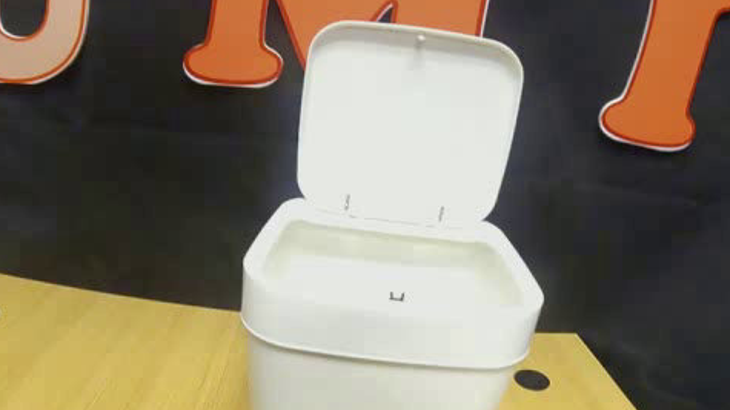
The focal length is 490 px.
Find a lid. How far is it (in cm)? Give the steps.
Pixel: (409, 89)
Edges: (301, 111), (512, 137)
Size in pixels = √((512 − 301)² + (137 − 111)²) = 213 px
Physical size ≈ 19.1 cm
Depth = focal length × physical size / size in pixels = 490 × 19.1 / 213 = 43.9 cm
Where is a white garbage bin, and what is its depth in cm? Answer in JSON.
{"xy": [389, 284], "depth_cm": 45.6}
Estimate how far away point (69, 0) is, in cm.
45.9
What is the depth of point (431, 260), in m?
0.460
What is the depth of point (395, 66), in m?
0.403
